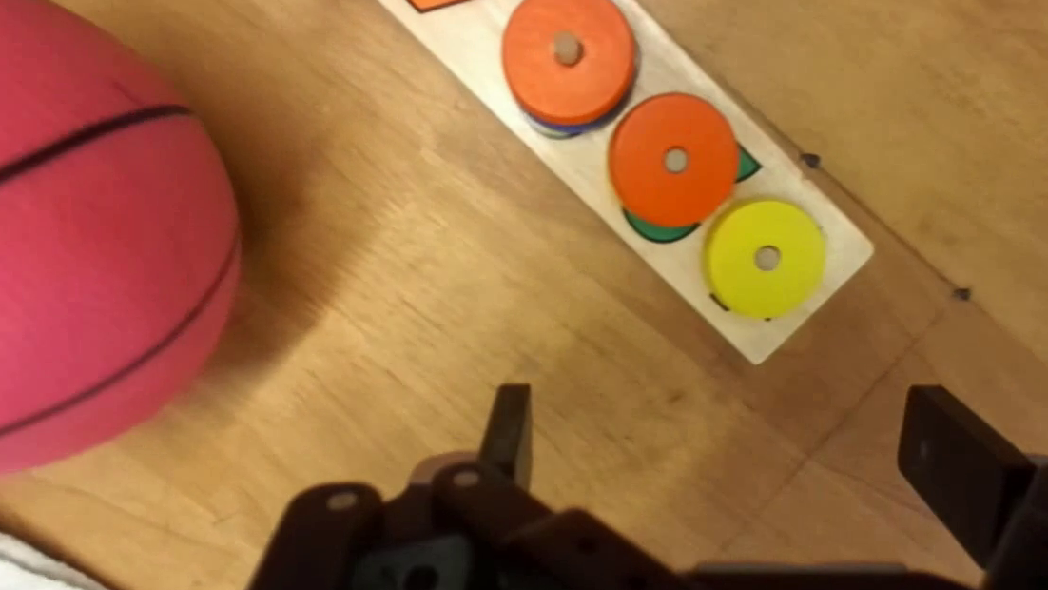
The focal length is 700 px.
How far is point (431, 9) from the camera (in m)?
0.21
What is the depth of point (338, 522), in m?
0.10
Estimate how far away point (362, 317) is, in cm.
23.7
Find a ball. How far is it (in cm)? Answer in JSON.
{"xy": [100, 242], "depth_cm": 15.1}
